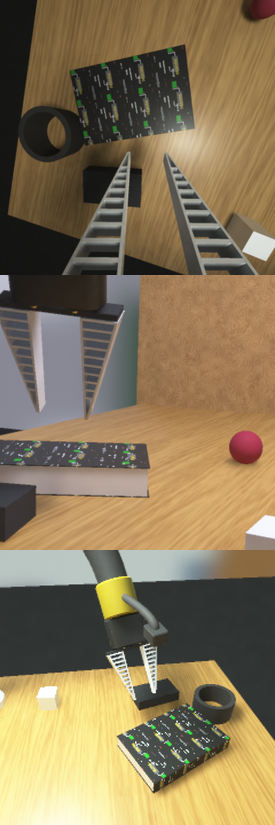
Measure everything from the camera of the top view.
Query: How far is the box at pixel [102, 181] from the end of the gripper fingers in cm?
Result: Roughly 12.0 centimetres.
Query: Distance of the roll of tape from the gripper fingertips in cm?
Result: Roughly 22.1 centimetres.
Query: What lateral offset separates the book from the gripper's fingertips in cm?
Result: Left 1.8 centimetres.
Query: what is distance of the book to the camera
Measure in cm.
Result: Roughly 19.6 centimetres.
